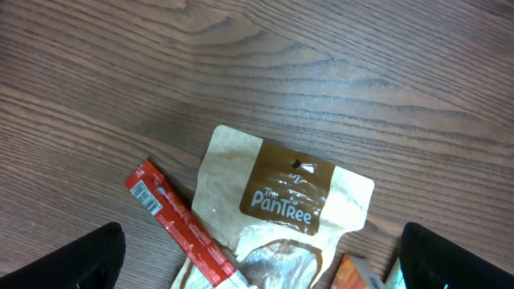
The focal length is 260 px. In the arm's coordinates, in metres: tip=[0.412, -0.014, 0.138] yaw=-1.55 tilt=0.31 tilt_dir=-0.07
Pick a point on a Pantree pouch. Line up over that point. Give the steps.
Pantree pouch: at (279, 201)
Going straight down, the gripper lands at: (252, 163)
Gap right in the image ~ 0.022 m
Gap up in the image ~ -0.030 m
Image right, in the arm's axes = (cos(yaw), sin(yaw)) = (cos(-1.55), sin(-1.55)) = (0.021, -1.000)
Image up, in the arm's axes = (-sin(yaw), cos(yaw)) = (1.000, 0.021)
Move = gap right * image right + gap up * image up = 0.022 * (0.021, -1.000) + (-0.030) * (1.000, 0.021) = (-0.030, -0.023) m
Goal = tip + move = (0.412, -0.014) + (-0.030, -0.023) = (0.382, -0.037) m
Length of the move = sqrt((-0.030)**2 + (-0.023)**2) = 0.038 m
Lined up before the move (within 0.02 m)? 0.038 >= 0.02, so no
